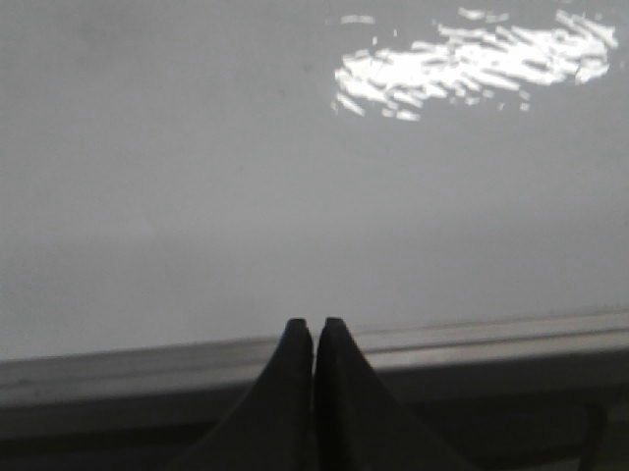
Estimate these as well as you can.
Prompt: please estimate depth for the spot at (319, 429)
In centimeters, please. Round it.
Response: around 10 centimeters

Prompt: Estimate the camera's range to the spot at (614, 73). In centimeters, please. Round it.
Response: around 23 centimeters

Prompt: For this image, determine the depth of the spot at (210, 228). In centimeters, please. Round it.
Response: around 22 centimeters

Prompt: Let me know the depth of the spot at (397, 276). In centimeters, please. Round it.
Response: around 21 centimeters

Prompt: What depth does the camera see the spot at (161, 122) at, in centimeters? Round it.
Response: around 22 centimeters

